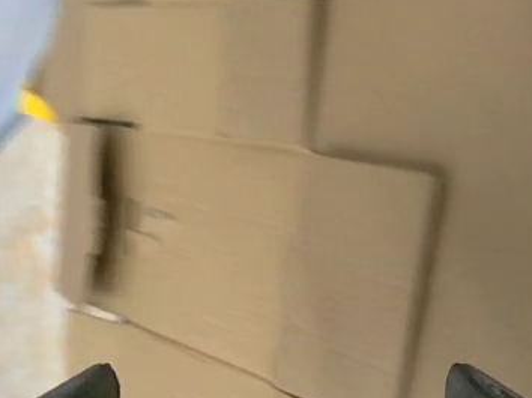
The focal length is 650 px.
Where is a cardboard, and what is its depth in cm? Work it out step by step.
Location: (269, 271)
Edge pixels: (244, 369), (282, 148)
Span in pixels = sqrt((282 - 244)**2 + (369 - 148)**2) = 224 px
Real span ~ 9.8 cm
Depth = focal length * real span / span in pixels = 650 * 9.8 / 224 = 28.4 cm
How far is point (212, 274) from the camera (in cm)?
30.0
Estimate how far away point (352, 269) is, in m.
0.25
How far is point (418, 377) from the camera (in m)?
0.23
